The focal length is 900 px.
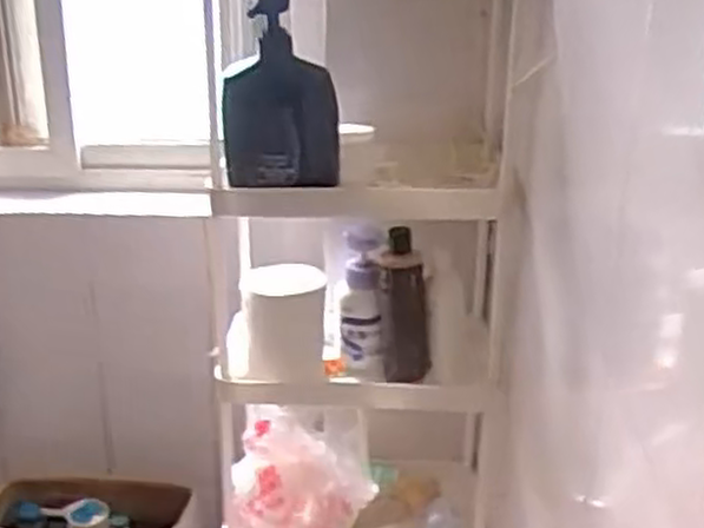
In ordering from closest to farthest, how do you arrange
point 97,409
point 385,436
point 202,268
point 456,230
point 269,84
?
1. point 269,84
2. point 456,230
3. point 385,436
4. point 202,268
5. point 97,409

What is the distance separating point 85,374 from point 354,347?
0.70m

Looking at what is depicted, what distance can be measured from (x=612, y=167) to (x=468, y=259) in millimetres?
186

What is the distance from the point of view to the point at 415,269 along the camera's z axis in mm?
1042

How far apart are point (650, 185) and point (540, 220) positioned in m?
0.13

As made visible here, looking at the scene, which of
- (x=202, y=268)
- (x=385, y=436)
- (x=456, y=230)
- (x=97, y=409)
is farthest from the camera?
(x=97, y=409)

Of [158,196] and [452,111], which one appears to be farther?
[158,196]

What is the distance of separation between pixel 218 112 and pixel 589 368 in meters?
0.53

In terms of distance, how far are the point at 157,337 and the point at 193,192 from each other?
265 mm

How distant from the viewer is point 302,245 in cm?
110.8

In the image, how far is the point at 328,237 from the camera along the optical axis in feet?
3.56

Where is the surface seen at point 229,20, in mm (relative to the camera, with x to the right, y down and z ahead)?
(-124, -246, 903)

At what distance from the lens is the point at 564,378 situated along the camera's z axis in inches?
42.90

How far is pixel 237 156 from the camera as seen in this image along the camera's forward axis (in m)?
1.00

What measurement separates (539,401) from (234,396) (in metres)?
0.36

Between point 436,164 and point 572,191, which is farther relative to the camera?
point 436,164

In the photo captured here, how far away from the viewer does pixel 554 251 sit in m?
1.03

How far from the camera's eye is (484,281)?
115.6cm

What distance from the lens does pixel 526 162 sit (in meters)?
0.97

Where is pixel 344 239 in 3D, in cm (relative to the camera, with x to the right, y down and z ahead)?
(-0.9, -2.9, 107.8)

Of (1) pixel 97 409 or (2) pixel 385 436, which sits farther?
(1) pixel 97 409

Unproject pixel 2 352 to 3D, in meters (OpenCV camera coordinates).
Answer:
(-0.632, 0.162, 1.591)

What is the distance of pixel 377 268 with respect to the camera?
106.7cm
